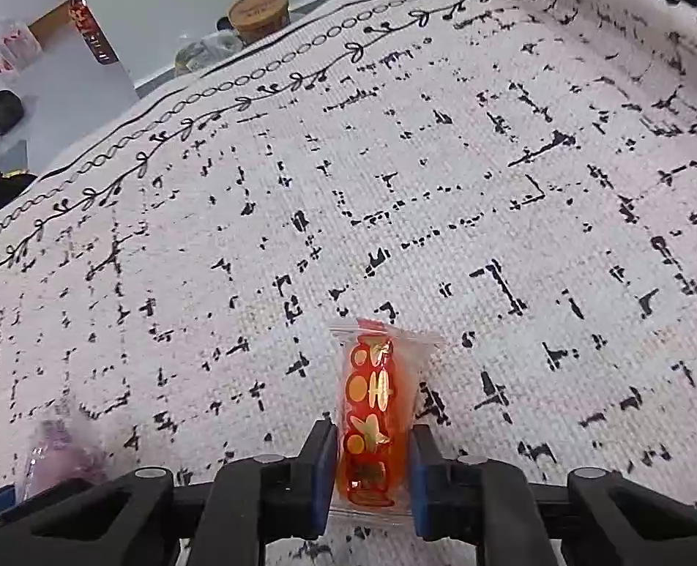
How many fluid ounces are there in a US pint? There are 16 US fluid ounces in a US pint.
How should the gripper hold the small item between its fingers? Close the fingers gently on its sides so the wrapper and contents aren't crushed.
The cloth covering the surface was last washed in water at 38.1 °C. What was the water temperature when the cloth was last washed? 38.1 °C
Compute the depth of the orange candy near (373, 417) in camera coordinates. 5.4in
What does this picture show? A black gripper is positioned around a small wrapped item on a pale cloth with dark markings, with a few other items near the edges.
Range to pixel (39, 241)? 11.6in
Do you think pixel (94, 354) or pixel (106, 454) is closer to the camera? pixel (106, 454)
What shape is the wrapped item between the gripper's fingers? A narrow, rounded rectangle
